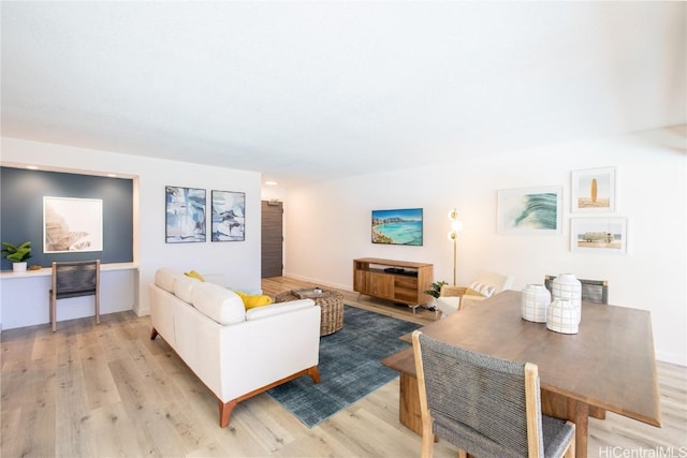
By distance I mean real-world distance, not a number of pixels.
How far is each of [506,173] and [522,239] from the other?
93cm

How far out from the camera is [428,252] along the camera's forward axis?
16.3 feet

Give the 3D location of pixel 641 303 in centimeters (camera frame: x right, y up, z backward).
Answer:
(318, -79, -319)

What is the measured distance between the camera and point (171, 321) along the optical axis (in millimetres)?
2768

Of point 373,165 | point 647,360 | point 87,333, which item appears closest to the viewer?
point 647,360

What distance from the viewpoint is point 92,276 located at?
12.8ft

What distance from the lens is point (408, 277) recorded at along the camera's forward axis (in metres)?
4.71

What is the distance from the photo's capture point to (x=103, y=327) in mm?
3863

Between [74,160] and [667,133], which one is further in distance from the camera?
[74,160]

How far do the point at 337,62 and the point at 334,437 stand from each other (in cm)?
239

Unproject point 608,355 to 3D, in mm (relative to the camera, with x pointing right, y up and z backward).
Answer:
(1256, -601, -1416)

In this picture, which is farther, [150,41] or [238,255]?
[238,255]

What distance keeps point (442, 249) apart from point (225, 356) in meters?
3.72

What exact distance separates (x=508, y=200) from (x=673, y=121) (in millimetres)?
1643

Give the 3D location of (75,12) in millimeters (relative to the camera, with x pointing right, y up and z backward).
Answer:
(-1312, 1062, -1461)

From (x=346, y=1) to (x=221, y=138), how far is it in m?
2.57

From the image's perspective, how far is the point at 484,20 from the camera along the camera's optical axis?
4.89 feet

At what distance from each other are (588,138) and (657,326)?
2133mm

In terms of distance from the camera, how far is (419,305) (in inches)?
185

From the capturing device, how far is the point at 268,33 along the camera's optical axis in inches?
63.0

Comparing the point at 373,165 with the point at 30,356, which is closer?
the point at 30,356

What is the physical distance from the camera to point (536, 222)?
3.83m

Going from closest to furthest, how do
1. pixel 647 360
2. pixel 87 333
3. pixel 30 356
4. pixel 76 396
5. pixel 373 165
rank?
pixel 647 360, pixel 76 396, pixel 30 356, pixel 87 333, pixel 373 165
